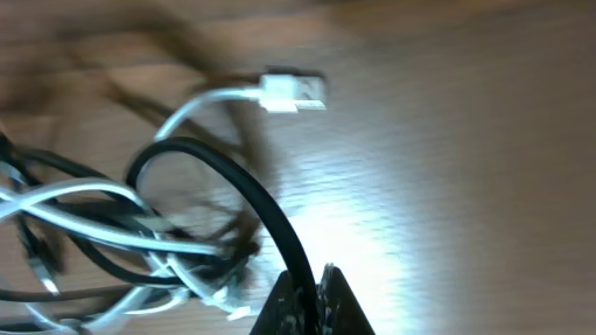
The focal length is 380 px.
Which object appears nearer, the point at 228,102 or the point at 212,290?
the point at 228,102

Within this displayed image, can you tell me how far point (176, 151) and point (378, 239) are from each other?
107mm

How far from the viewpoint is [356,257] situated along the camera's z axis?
0.196m

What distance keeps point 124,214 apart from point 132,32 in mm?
88

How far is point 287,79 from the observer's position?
16.7 centimetres

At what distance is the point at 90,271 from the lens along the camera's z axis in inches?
8.61

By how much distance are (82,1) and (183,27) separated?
46 millimetres

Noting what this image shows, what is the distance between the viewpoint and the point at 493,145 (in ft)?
0.547

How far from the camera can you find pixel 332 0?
154 mm

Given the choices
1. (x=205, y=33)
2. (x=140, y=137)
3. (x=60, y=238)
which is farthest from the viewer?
(x=60, y=238)

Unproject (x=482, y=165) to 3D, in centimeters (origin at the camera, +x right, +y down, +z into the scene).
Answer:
(8.4, -0.1, 17.0)

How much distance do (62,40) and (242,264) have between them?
137 millimetres

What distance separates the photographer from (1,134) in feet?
0.640

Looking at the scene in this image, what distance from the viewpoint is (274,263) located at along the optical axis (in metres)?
0.202

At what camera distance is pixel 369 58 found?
0.160 m

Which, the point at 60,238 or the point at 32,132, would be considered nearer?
the point at 32,132

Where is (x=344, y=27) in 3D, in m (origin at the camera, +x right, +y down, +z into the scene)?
(0.019, -0.058, 0.157)

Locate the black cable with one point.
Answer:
[230,174]
